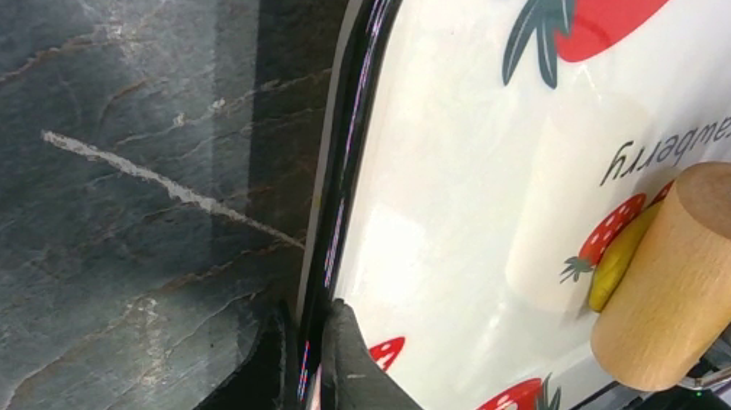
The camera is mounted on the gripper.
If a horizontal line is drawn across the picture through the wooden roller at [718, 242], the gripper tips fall below it.
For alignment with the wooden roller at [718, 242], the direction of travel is right.
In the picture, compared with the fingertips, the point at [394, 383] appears lower.
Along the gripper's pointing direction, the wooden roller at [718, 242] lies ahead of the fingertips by 0.047 m.
